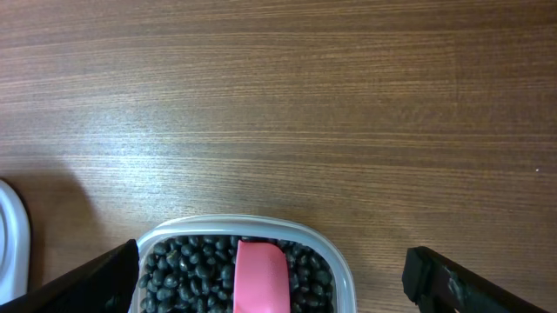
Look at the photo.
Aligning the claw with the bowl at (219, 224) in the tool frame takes 0.039 meters left and 0.052 meters down.
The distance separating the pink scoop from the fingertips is 0.097 meters.
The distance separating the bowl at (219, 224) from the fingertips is 0.106 meters.
